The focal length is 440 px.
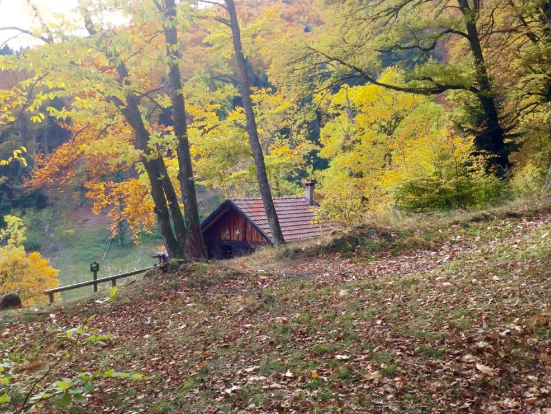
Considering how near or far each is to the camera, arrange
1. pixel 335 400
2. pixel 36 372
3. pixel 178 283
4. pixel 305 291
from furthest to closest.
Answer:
pixel 178 283 > pixel 305 291 > pixel 36 372 > pixel 335 400

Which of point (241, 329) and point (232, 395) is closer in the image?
point (232, 395)

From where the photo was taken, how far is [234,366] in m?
4.78

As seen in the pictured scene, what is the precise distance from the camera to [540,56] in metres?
12.5

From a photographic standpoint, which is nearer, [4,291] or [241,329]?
[241,329]

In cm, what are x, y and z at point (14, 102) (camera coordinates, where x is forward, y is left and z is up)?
(783, 481, 192)

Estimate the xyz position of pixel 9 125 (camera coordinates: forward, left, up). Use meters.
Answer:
(8.09, 5.06, 1.56)

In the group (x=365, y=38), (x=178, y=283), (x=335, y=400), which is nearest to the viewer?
(x=335, y=400)

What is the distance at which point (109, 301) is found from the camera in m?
8.17

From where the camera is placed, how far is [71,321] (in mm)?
7698

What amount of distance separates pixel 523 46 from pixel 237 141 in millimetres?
10544

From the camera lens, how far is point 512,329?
4288 millimetres

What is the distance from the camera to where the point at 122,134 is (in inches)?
514

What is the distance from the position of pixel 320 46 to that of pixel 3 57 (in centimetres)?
982

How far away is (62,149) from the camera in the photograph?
1460 centimetres

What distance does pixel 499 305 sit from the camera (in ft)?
15.9

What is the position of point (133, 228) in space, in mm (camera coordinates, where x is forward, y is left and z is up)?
(28743, 9389, -1417)

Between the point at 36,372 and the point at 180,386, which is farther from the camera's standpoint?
the point at 36,372

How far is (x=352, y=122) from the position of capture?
2446 centimetres

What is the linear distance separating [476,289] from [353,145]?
18632mm

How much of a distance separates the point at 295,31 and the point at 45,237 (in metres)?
33.3

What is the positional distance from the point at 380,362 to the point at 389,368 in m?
0.15

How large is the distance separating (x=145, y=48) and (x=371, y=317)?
5980 millimetres
